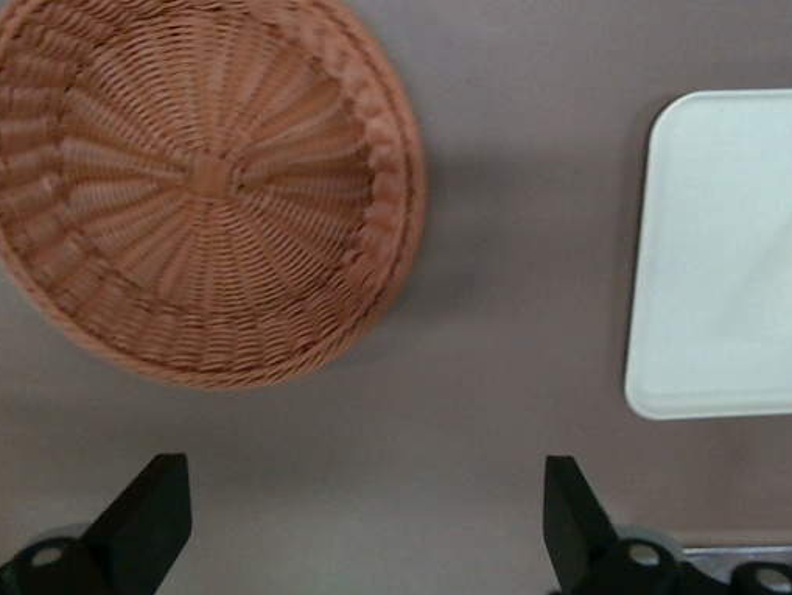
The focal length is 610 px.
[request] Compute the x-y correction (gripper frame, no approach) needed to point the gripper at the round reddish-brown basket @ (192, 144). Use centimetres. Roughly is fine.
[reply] left 14; up 10
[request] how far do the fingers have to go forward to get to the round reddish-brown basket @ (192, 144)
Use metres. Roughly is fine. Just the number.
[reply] 0.28
